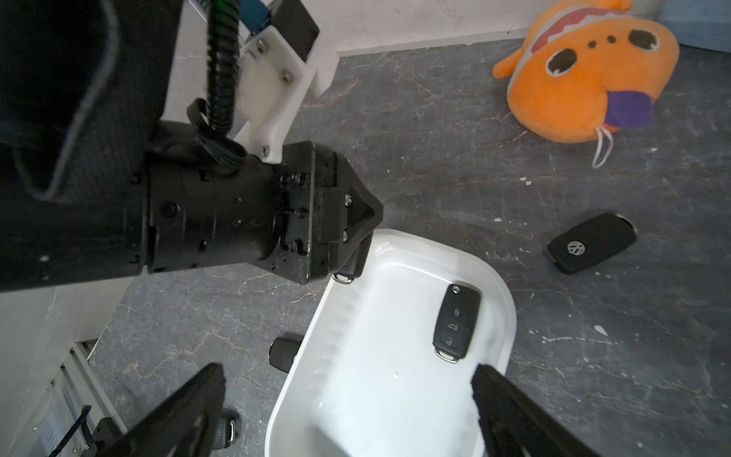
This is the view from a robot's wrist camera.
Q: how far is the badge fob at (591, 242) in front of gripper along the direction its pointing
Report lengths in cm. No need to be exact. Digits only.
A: 14
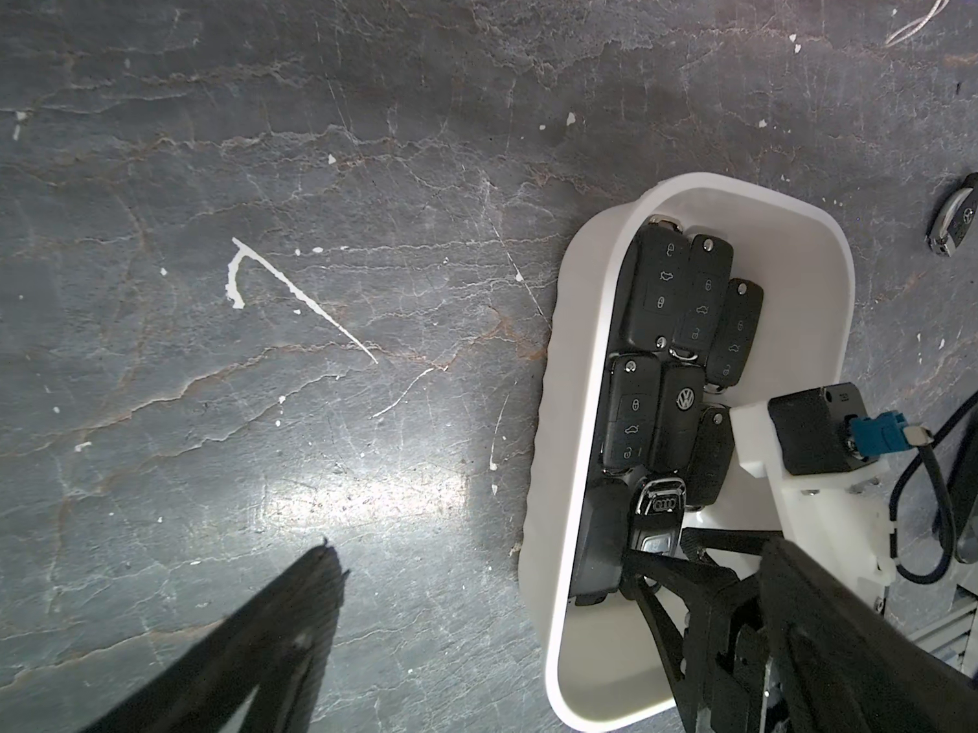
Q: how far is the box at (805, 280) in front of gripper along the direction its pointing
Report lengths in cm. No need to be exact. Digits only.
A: 17
